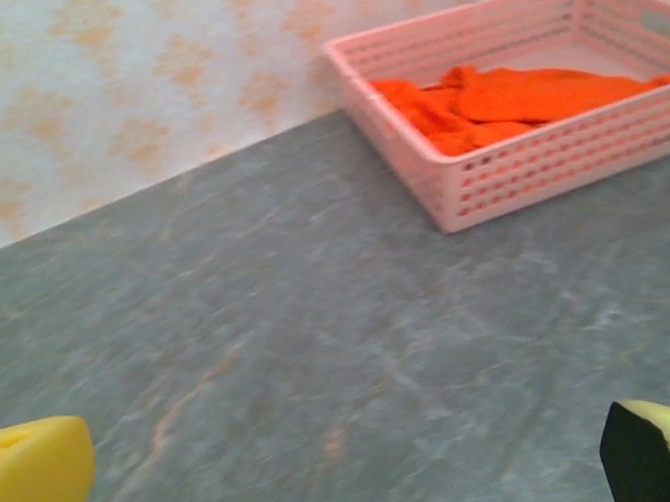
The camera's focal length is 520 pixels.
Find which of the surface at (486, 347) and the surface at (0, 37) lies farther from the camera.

the surface at (0, 37)

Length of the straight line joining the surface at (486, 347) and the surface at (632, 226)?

about 17.1 centimetres

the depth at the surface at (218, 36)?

about 51.1 centimetres

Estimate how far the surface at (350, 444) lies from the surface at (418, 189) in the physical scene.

about 22.0 centimetres

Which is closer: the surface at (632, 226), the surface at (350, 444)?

the surface at (350, 444)

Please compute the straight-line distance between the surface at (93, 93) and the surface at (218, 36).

about 13.1 centimetres

